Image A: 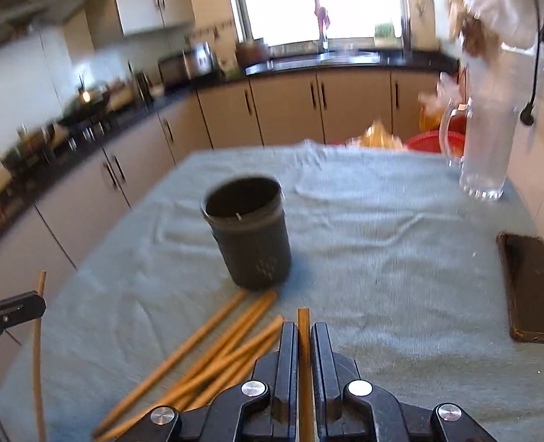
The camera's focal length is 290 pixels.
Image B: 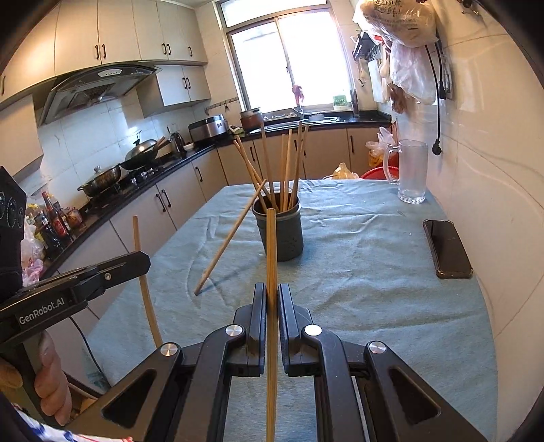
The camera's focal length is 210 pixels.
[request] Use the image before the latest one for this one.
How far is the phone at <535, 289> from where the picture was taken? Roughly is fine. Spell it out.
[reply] Nine inches.
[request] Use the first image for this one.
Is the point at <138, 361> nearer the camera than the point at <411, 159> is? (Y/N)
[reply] Y.
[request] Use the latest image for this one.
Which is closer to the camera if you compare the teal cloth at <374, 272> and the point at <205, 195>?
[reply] The teal cloth at <374, 272>.
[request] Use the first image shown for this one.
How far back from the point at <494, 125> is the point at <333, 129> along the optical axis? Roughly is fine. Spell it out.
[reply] Forty-six inches.
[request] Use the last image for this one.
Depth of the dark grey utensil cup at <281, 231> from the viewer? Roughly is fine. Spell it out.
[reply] Thirteen inches.
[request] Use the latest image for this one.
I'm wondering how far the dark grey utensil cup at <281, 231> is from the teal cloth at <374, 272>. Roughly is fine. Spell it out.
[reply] Seven inches.
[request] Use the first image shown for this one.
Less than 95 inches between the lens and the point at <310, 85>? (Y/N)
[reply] Y.
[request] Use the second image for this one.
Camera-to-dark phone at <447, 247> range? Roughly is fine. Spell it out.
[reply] Eleven inches.
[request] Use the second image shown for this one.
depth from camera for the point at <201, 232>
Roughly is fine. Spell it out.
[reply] Twenty-one inches.
